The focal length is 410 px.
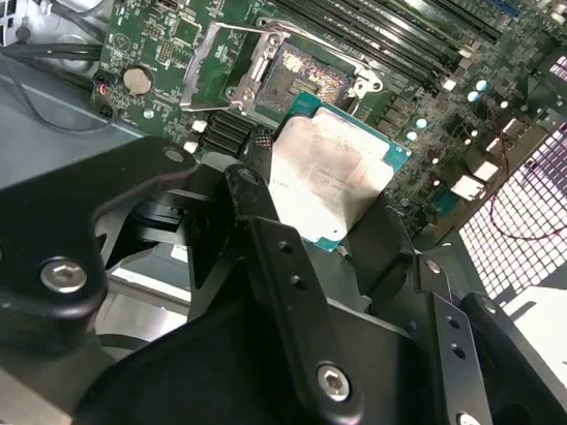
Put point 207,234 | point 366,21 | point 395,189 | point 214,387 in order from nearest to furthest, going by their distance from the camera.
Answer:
point 214,387, point 207,234, point 366,21, point 395,189

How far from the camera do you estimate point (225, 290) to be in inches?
3.51

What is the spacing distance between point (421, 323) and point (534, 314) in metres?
0.20

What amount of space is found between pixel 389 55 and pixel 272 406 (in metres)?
0.28

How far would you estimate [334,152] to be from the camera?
139mm

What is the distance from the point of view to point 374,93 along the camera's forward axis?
0.30 metres

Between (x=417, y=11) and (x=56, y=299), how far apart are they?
28.3cm

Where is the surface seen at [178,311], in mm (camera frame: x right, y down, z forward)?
(-59, 56, 235)

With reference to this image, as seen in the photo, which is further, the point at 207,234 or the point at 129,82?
the point at 129,82

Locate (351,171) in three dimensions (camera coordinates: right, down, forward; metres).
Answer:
(0.024, -0.014, 0.142)

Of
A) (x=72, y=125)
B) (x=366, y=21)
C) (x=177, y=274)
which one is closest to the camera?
(x=177, y=274)

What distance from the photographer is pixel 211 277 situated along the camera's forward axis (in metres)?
0.10

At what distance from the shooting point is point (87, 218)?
0.238ft

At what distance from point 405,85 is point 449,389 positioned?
26.7 cm

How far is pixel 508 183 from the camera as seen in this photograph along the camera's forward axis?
0.30 metres

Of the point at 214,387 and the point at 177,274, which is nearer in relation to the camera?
the point at 214,387

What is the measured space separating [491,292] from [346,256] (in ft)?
0.36

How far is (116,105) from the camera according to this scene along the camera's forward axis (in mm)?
320

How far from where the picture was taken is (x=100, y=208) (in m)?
0.08

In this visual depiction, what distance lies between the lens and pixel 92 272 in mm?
64

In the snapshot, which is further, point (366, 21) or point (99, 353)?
point (366, 21)

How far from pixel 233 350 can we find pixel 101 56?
295mm

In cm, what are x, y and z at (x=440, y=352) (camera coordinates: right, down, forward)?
(3.1, 2.8, 8.1)
